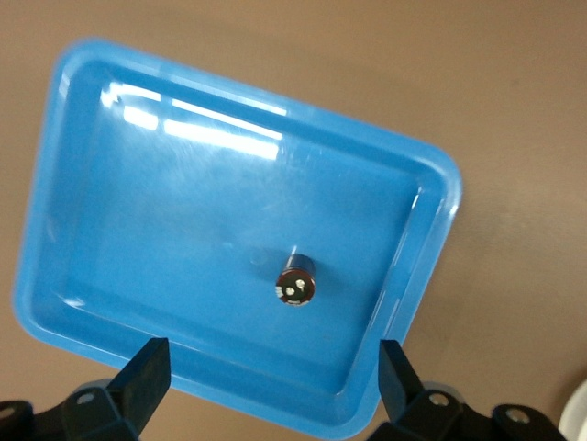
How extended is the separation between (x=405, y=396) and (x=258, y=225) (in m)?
0.214

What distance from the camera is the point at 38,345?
1.129 feet

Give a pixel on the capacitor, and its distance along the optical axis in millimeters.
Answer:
(295, 280), 266 millimeters

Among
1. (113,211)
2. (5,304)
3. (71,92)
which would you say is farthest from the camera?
(5,304)

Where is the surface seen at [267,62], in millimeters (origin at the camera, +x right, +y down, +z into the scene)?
(-24, -131, 288)

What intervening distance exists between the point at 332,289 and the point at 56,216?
25.0cm

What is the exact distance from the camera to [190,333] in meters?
0.332

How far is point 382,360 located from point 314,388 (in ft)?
0.696

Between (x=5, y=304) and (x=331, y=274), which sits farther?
(x=5, y=304)

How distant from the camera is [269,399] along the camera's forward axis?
31.5 centimetres

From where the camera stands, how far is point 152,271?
324 millimetres

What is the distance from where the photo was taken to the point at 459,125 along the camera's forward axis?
28.6 centimetres

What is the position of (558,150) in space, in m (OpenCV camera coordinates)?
(0.211, -0.060, 0.284)

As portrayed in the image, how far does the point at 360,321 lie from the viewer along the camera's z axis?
0.317 m

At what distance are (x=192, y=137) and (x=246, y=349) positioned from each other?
7.75 inches

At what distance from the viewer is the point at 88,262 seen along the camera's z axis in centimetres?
32.7

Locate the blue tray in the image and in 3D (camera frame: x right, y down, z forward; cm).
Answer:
(73, 184), at (-19.5, -3.5, 30.9)

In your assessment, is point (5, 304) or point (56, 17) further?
point (5, 304)

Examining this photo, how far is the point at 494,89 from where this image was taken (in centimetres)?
28.0
